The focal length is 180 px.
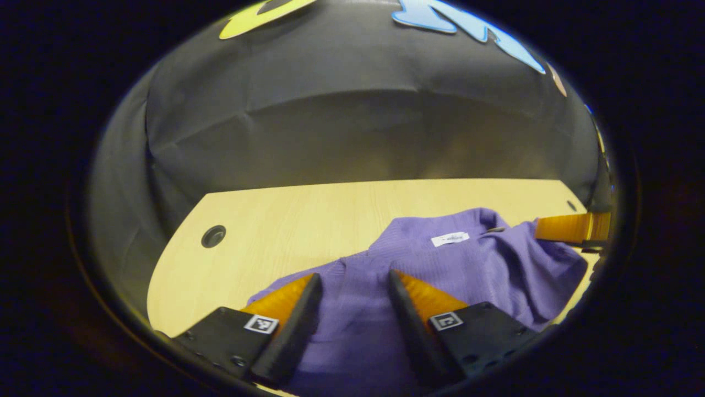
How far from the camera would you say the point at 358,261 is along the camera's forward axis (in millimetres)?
185

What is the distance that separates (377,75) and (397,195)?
9.69 inches

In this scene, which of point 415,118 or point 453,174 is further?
point 453,174

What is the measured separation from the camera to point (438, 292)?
98 millimetres

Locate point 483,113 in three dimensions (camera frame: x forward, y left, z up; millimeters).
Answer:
(231, -261, 201)

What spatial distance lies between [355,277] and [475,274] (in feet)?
0.448

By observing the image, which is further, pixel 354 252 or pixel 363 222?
pixel 363 222

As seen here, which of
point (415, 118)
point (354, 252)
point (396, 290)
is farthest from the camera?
point (415, 118)

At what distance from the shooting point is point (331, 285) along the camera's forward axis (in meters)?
0.161

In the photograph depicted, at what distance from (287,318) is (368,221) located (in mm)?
209

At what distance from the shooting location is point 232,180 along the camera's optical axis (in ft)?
1.252

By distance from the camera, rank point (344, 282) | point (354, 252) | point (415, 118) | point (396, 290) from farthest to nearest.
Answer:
point (415, 118) > point (354, 252) > point (344, 282) > point (396, 290)

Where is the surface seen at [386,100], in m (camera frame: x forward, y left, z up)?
(0.249, -0.058, 0.196)

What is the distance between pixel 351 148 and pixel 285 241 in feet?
0.721

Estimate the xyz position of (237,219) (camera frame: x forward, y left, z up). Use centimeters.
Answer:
(29.9, 23.1, -3.8)

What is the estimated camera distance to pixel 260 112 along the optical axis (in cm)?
25.9

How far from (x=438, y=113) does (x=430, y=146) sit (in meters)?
0.076

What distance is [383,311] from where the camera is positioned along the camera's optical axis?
132 mm

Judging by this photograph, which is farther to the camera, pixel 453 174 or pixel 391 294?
pixel 453 174

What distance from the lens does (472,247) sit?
0.175m

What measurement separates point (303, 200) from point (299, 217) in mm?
52

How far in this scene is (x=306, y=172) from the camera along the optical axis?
361 mm

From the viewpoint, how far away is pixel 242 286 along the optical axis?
17.9 centimetres
